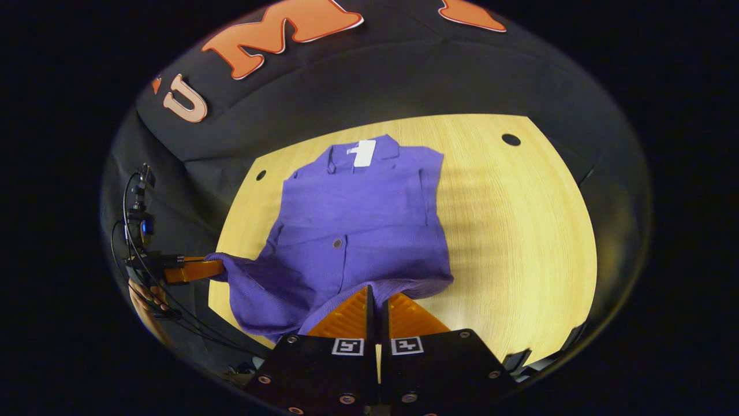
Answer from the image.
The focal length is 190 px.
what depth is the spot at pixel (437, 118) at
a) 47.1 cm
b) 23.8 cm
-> a
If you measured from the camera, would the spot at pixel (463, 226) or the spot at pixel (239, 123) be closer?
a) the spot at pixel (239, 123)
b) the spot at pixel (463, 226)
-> b
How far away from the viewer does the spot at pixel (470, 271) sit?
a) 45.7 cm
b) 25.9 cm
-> b
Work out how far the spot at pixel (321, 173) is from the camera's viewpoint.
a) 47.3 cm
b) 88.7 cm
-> a
